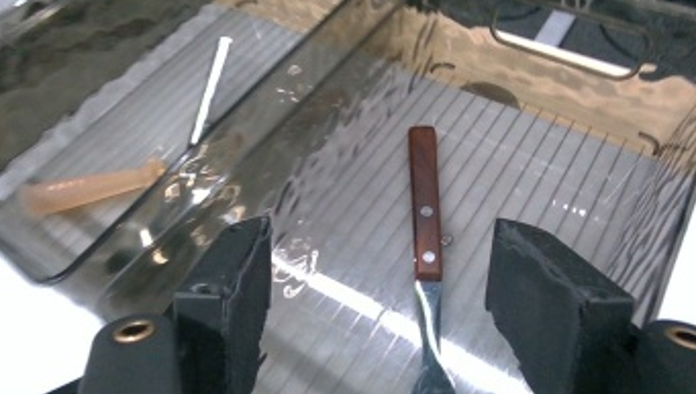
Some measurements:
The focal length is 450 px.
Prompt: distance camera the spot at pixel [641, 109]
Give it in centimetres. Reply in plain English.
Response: Looks like 25.7 centimetres.

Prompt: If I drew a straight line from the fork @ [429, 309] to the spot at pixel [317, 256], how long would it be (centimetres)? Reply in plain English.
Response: 6.4 centimetres or so.

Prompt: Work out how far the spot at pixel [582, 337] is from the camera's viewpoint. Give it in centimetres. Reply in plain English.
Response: Approximately 6.9 centimetres.

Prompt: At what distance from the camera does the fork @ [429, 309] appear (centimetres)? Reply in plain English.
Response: I'd estimate 21.5 centimetres.

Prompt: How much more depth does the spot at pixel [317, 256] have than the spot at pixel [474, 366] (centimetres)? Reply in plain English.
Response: 3.5 centimetres more distance.

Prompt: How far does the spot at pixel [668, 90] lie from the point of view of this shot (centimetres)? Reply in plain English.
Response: The spot at pixel [668, 90] sits about 24.2 centimetres away.

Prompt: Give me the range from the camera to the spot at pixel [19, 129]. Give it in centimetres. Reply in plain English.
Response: 27.8 centimetres, roughly.

